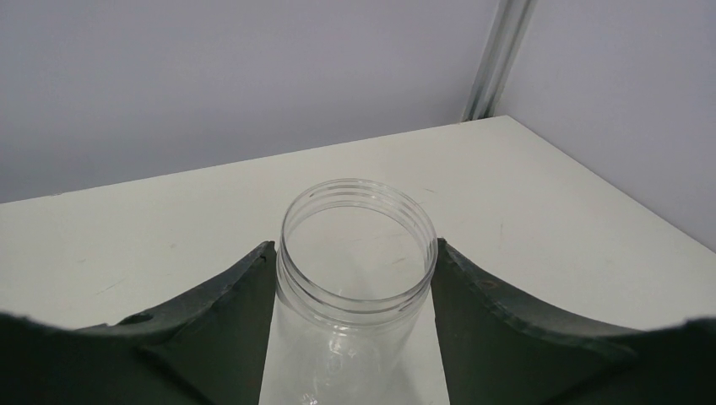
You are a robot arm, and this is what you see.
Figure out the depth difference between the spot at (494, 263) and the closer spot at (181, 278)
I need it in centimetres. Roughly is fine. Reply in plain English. The spot at (494, 263) is farther from the camera than the spot at (181, 278) by 4 centimeters.
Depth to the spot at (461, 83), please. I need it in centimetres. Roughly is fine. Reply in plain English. The spot at (461, 83) appears at a camera distance of 51 centimeters.
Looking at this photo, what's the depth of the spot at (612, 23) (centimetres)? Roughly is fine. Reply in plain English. The distance from the camera to the spot at (612, 23) comes out to 38 centimeters.
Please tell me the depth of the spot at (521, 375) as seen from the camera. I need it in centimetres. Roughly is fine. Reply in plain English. Seen from the camera, the spot at (521, 375) lies at a depth of 7 centimeters.
